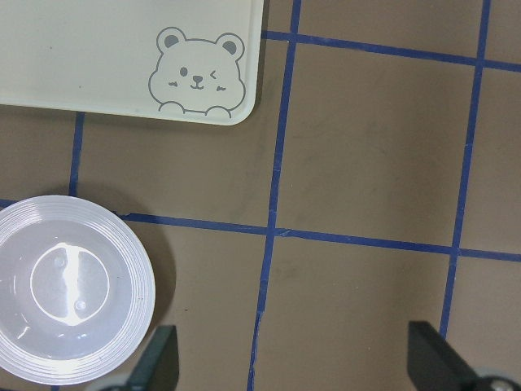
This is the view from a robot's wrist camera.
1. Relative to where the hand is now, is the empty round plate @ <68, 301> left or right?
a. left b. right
a
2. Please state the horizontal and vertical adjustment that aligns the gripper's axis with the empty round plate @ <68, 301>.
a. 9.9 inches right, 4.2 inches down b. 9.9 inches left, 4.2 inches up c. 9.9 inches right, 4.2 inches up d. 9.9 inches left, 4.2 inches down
d
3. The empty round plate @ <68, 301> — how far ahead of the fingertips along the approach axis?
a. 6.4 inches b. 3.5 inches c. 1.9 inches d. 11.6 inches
d
